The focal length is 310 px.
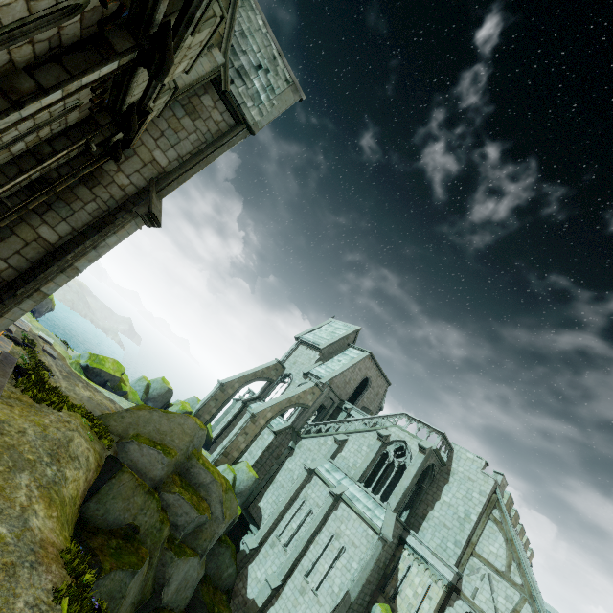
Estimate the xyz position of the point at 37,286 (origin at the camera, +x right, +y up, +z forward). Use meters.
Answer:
(-8.55, 0.63, 9.76)

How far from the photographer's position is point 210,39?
21.1 feet

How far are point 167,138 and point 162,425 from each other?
50.1 ft

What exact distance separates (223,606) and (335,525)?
805 cm

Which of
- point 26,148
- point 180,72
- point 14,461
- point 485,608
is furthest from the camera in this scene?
point 485,608

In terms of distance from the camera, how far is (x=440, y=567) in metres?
19.0

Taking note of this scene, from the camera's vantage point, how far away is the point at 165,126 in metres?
11.4

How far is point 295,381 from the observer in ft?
110

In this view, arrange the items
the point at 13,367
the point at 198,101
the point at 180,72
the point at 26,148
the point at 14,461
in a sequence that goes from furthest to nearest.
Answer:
the point at 13,367 > the point at 198,101 > the point at 14,461 > the point at 180,72 > the point at 26,148

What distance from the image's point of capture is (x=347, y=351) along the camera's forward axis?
35.5 metres

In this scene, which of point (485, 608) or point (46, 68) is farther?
point (485, 608)

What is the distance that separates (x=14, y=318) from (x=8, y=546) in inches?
245

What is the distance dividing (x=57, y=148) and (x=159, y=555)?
1636 centimetres

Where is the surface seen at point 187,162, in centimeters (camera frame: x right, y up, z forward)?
(-465, 562, 1195)

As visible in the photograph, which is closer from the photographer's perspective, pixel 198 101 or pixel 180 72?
pixel 180 72

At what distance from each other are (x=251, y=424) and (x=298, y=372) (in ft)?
31.2

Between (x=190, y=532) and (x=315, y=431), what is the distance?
16286mm

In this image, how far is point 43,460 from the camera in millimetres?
10766

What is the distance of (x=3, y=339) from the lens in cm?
1591

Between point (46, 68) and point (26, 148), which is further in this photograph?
point (26, 148)

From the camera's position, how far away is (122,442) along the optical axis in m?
16.1

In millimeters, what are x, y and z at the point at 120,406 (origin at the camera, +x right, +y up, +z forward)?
(-13647, -7332, 22453)

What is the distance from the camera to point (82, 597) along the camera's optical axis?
7.55 m
